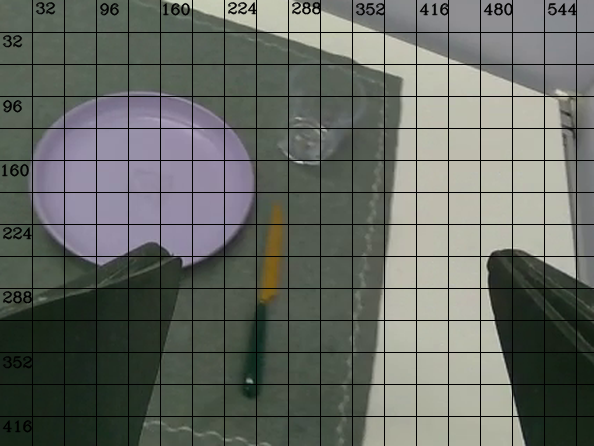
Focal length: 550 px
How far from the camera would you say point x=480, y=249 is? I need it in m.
~0.622m
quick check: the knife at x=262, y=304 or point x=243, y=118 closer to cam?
The knife at x=262, y=304
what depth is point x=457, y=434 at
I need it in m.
~0.516m
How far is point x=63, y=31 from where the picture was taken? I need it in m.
~0.610m
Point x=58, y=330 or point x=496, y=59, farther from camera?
Point x=496, y=59
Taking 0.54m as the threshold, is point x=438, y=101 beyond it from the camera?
Yes
